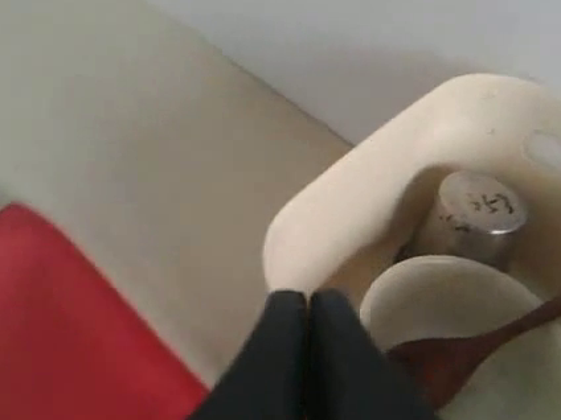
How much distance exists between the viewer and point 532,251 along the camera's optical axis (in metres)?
0.47

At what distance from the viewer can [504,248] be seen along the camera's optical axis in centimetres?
41.1

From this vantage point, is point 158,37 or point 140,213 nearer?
point 140,213

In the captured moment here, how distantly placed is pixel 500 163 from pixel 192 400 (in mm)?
251

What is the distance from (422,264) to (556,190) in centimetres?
11.0

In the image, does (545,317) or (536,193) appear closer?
(545,317)

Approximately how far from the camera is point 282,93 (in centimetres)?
58.1

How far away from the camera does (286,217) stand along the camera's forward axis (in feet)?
1.01

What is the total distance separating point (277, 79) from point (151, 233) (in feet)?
0.64

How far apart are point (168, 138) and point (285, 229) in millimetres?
246

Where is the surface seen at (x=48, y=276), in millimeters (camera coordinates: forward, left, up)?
(418, 144, -41)

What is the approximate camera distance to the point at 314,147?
542 mm

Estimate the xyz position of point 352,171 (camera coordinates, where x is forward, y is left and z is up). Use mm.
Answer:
(347, -39, 21)

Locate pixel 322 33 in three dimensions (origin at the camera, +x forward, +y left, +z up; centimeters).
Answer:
(50.7, -3.3, 14.0)

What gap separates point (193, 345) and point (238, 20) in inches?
11.68

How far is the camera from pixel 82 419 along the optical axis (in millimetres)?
369

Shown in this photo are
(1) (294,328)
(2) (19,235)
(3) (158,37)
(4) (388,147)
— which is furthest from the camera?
(3) (158,37)

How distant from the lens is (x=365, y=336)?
0.10 m

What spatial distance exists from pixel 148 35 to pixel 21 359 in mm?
341

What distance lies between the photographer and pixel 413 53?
1.497 ft

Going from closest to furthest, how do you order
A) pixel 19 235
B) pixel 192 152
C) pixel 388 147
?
pixel 388 147
pixel 19 235
pixel 192 152

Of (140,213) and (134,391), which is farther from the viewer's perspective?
(140,213)

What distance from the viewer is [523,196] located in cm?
44.6
